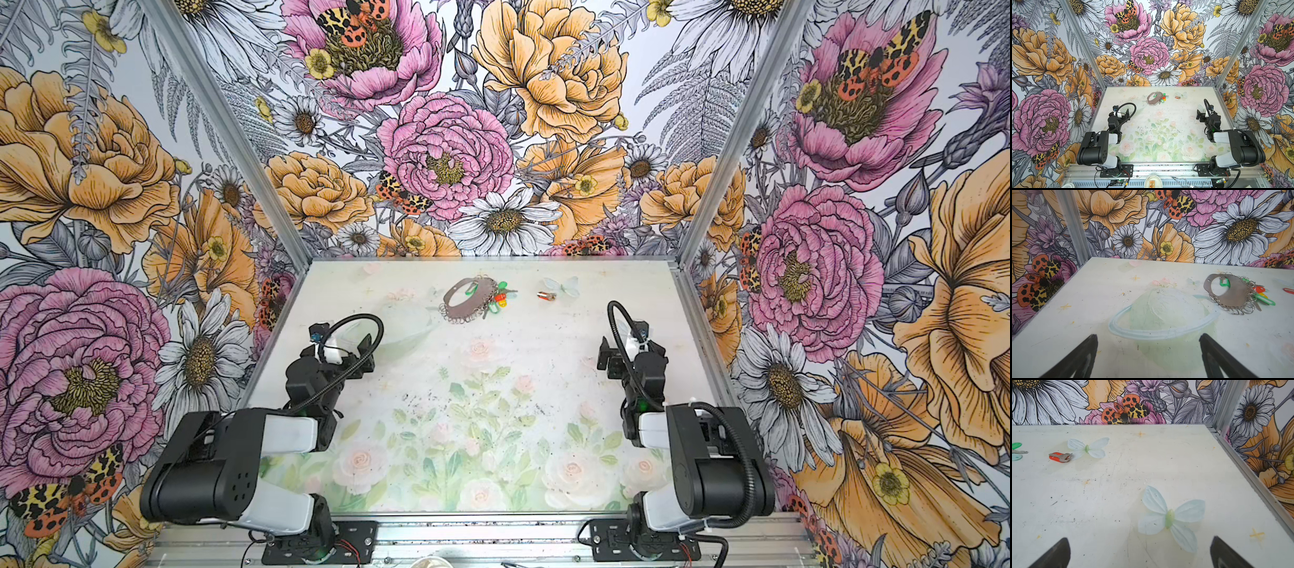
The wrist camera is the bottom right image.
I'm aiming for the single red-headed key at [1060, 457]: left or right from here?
Left.
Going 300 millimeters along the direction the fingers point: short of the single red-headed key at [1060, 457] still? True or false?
False.
